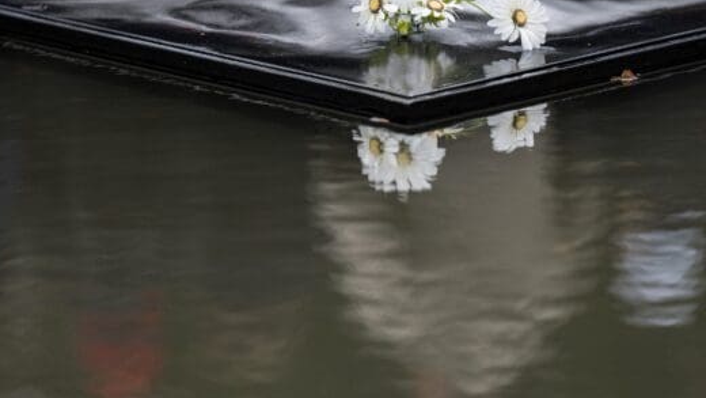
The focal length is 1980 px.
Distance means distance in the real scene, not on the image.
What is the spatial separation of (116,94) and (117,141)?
1.31 ft

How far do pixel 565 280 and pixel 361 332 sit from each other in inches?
12.7

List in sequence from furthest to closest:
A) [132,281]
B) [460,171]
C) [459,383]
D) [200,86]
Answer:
[200,86] > [460,171] > [132,281] > [459,383]

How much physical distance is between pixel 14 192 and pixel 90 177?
5.3 inches

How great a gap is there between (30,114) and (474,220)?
1.11 meters

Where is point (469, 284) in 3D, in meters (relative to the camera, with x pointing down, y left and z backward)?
(0.11, -0.15, -2.61)

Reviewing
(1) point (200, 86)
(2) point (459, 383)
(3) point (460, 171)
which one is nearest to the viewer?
(2) point (459, 383)

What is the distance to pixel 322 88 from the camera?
12.0 feet

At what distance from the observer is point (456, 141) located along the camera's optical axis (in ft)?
11.2

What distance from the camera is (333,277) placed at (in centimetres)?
266

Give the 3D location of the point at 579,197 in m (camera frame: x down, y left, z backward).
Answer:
(0.00, -0.35, -3.03)

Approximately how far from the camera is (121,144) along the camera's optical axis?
344cm

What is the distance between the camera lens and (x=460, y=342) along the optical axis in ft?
7.85

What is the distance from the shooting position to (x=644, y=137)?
3.41 m

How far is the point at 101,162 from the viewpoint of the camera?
3327 mm

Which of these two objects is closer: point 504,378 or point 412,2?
point 504,378

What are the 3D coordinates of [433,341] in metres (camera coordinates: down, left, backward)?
(0.17, -0.10, -2.40)

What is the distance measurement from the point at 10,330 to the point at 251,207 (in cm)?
61

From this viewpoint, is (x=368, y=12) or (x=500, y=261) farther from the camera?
(x=368, y=12)

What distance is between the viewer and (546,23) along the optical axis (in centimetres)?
403

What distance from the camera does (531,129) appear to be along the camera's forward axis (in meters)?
3.49

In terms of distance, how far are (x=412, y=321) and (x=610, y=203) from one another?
0.62 metres

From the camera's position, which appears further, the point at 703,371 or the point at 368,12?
the point at 368,12
